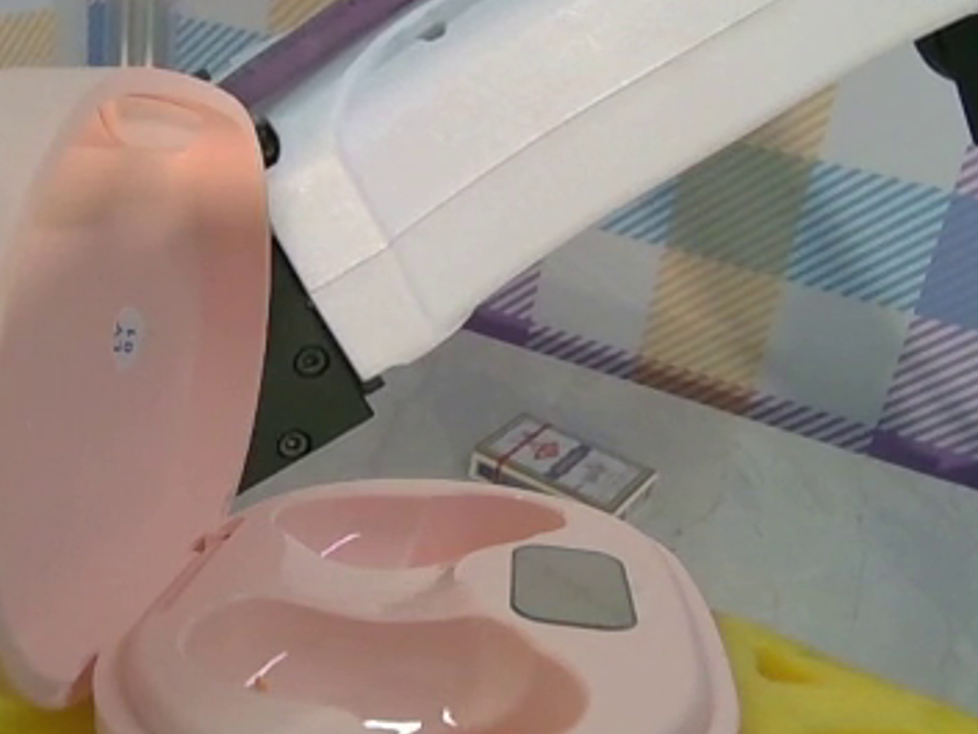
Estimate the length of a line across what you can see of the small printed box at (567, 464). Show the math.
Physical size ≈ 9.5 cm
Edges: (483, 443), (649, 485)
Size in pixels = √((649 − 483)² + (485 − 443)²) = 171 px
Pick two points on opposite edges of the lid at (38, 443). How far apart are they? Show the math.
Physical size ≈ 3.5 cm
Edges: (4, 694), (89, 71)
Size in pixels = √((89 − 4)² + (694 − 71)²) = 629 px
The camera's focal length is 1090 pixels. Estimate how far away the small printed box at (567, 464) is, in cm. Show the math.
Depth = focal length × physical size / size in pixels = 1090 × 9.5 / 171 = 60.6 cm
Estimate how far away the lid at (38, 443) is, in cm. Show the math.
Depth = focal length × physical size / size in pixels = 1090 × 3.5 / 629 = 6.1 cm
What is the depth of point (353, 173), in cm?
18.8
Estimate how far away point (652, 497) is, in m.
0.622
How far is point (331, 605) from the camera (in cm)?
7.0
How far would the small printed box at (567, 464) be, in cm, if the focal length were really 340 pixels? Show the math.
Depth = focal length × physical size / size in pixels = 340 × 9.5 / 171 = 18.9 cm
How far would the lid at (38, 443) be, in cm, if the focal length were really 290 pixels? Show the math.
Depth = focal length × physical size / size in pixels = 290 × 3.5 / 629 = 1.6 cm
